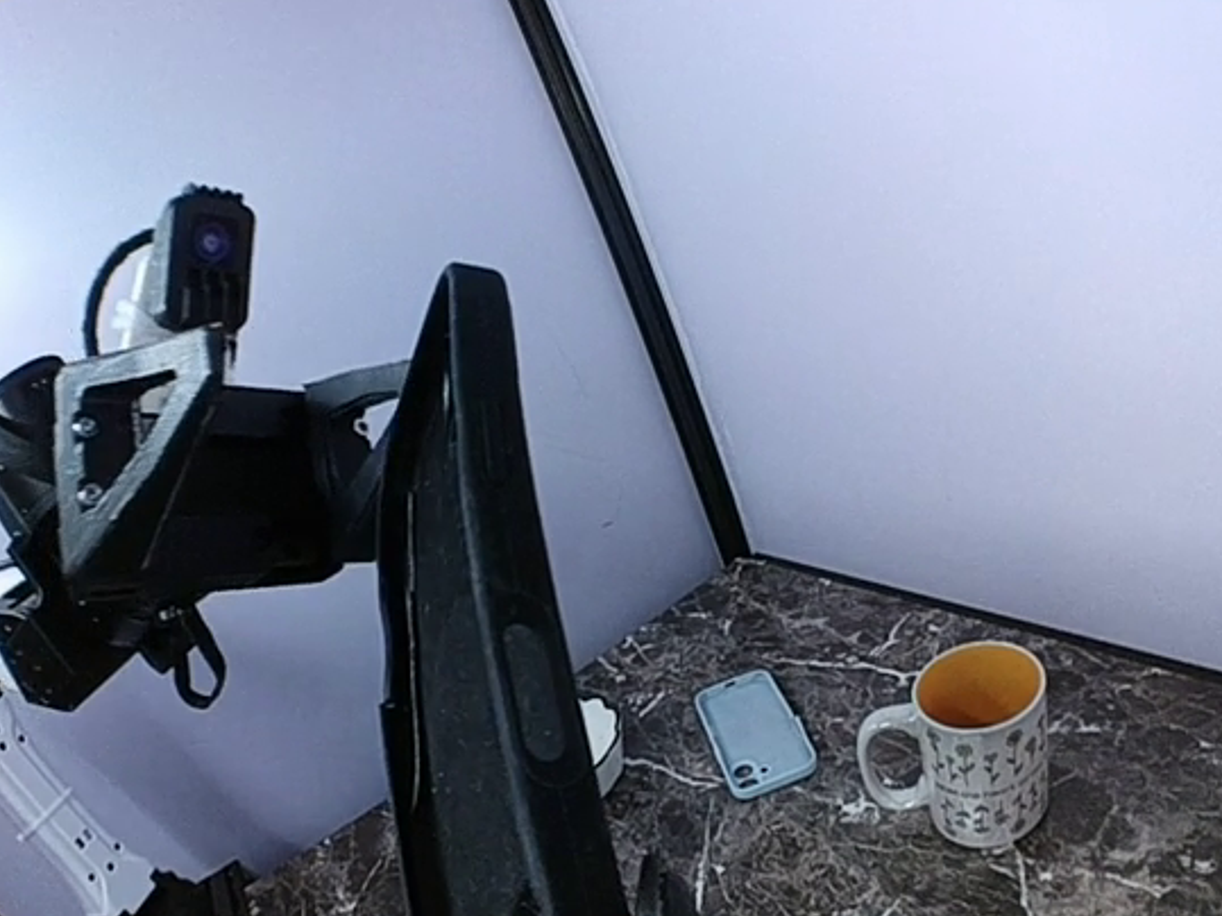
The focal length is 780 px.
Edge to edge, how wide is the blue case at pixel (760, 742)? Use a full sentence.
The blue case at pixel (760, 742) is approximately 7.6 centimetres in width.
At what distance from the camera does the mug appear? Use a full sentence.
From the viewpoint of this photo, the mug is 47.4 centimetres away.
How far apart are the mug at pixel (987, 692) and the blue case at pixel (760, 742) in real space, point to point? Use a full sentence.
The real-world distance between the mug at pixel (987, 692) and the blue case at pixel (760, 742) is approximately 22.1 centimetres.
